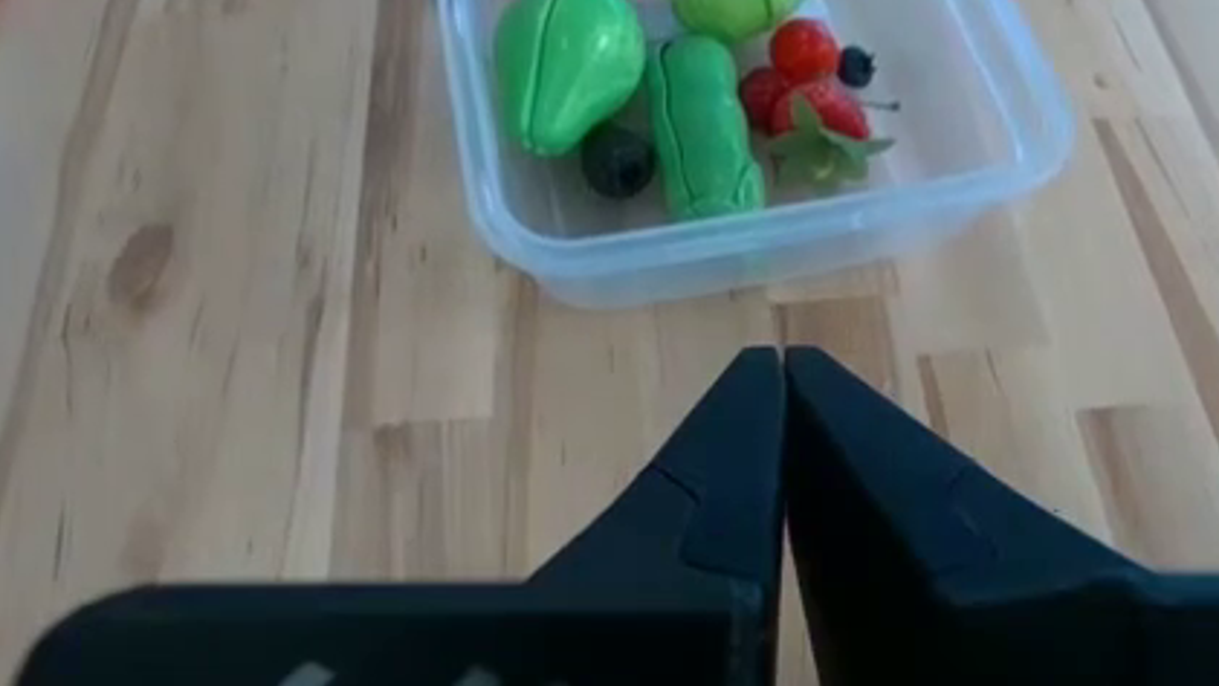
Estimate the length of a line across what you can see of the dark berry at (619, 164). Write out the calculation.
True size ≈ 2.6 cm
Edges: (582, 145), (649, 179)
Size in pixels = √((649 - 582)² + (179 - 145)²) = 75 px
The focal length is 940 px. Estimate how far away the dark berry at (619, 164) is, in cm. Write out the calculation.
Distance from the camera = focal length · true size / size in pixels = 940 · 2.6 / 75 = 32.6 cm
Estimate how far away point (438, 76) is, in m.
0.343
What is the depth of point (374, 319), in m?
0.293
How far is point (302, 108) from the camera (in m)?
0.331
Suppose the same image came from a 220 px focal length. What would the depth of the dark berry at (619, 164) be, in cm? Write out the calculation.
Distance from the camera = focal length · true size / size in pixels = 220 · 2.6 / 75 = 7.6 cm
